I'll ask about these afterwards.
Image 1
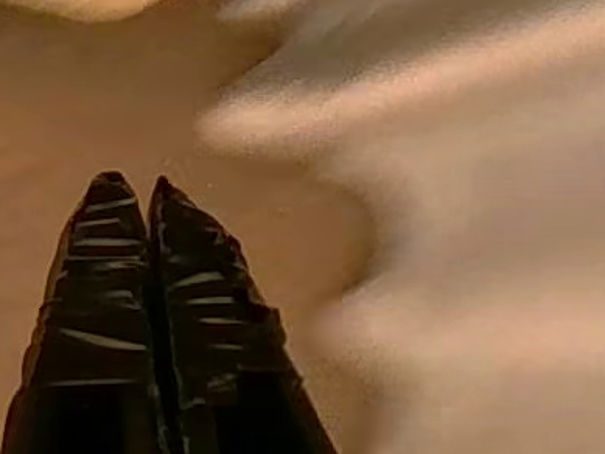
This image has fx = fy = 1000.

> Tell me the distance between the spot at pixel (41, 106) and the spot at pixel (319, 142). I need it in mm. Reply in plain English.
Best guess: 261 mm.
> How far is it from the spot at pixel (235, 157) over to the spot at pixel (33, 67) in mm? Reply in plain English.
Approximately 209 mm.
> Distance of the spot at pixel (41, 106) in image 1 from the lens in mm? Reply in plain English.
Roughly 782 mm from the viewpoint.
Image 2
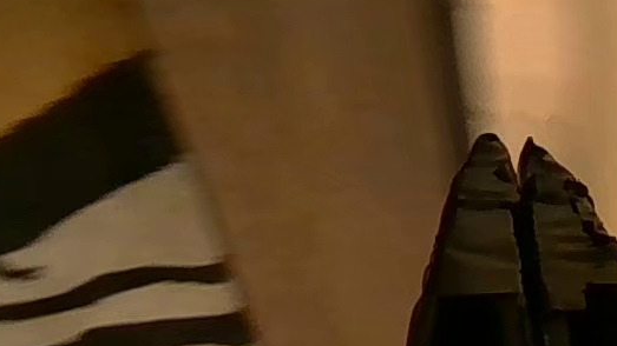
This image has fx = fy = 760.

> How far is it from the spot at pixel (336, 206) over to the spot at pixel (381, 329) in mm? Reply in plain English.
Estimated: 128 mm.
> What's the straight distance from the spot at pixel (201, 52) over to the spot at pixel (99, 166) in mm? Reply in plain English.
Best guess: 127 mm.
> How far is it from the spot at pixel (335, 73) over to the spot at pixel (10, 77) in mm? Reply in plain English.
approx 232 mm
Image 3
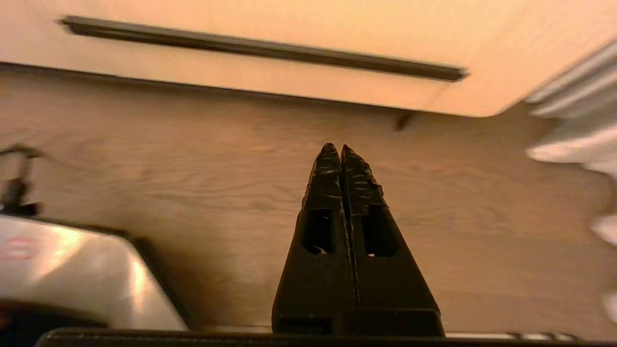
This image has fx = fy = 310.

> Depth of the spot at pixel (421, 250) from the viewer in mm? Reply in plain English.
Estimated at 652 mm.
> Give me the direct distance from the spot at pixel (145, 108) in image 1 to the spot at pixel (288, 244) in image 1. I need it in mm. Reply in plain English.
approx 179 mm
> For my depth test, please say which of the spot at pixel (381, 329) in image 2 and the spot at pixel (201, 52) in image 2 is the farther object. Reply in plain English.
The spot at pixel (381, 329) in image 2 is farther.
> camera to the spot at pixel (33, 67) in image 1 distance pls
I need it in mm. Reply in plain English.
Somewhere near 785 mm.
